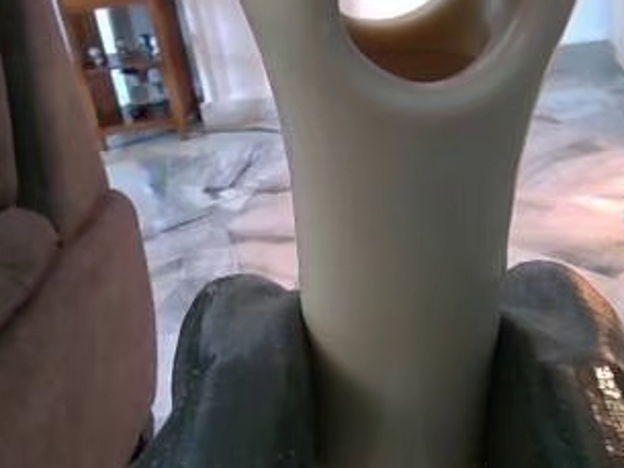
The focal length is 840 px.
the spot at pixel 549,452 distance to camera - 7cm
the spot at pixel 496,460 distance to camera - 8cm
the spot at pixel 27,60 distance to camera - 106cm
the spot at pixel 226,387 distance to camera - 7cm
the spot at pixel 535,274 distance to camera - 10cm
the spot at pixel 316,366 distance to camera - 9cm
